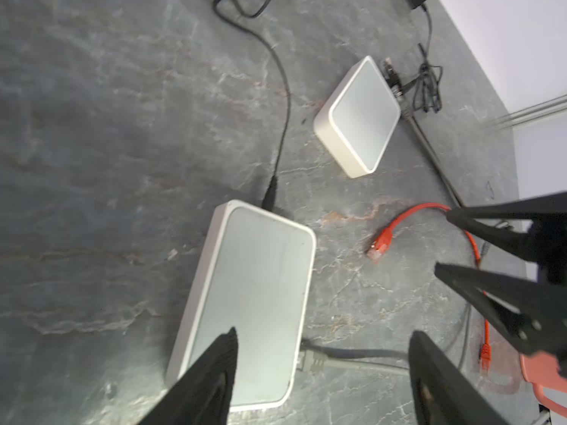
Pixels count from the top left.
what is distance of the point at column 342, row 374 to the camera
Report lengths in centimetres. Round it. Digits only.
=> 21
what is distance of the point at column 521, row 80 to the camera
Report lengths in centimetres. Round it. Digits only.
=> 58
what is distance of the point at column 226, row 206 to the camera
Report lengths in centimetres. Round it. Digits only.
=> 16
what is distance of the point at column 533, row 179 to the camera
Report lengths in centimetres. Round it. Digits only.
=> 63
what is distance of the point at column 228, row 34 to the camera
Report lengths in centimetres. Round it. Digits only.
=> 19
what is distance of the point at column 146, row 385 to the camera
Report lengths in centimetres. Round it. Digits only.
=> 15
